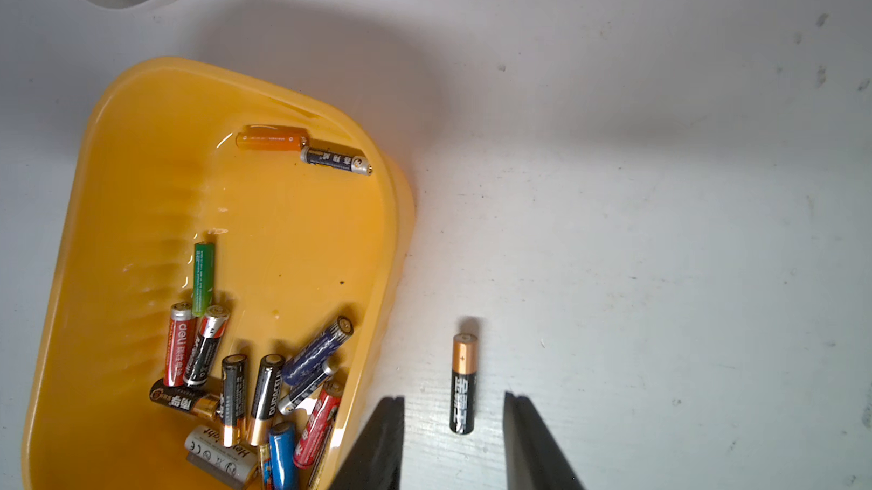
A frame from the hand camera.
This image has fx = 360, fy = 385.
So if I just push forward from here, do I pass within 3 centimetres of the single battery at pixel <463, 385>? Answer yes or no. No.
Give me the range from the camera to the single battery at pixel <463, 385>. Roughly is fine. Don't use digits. Nineteen centimetres.
